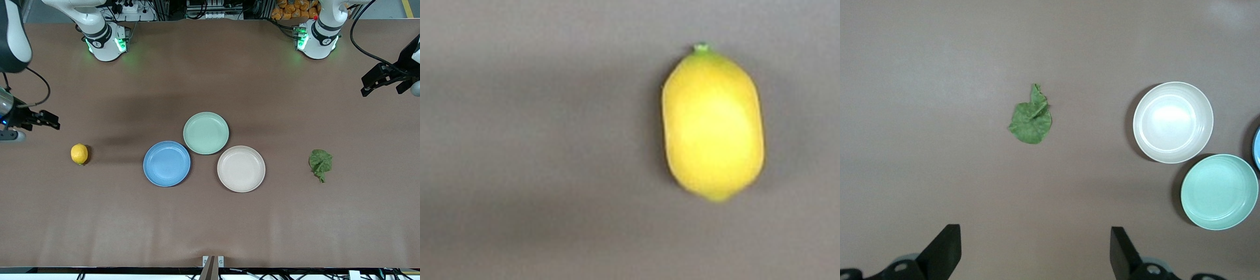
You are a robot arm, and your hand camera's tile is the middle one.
Before I do anything, I need to know how wide the lemon at (712, 125) is. (in centimeters) No need to be exact. Spell it out.
Six centimetres
I'd like the real length of the lemon at (712, 125), please. (in centimeters) No need to be exact. Spell it out.
Nine centimetres
What's the distance from my viewpoint to the lemon at (712, 125) (centimeters)? No need to be exact. Spell it out.
Forty centimetres
